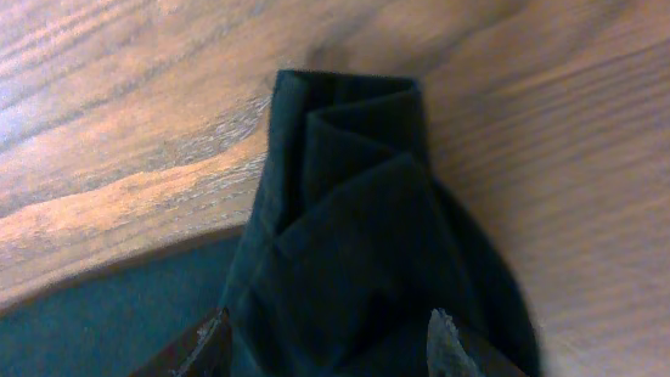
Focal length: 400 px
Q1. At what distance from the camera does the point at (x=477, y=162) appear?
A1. ~12 centimetres.

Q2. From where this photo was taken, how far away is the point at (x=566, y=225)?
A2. ~12 centimetres.

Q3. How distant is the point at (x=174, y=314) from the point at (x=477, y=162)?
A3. ~12 centimetres.

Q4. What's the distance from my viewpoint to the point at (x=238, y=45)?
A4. ~14 centimetres.

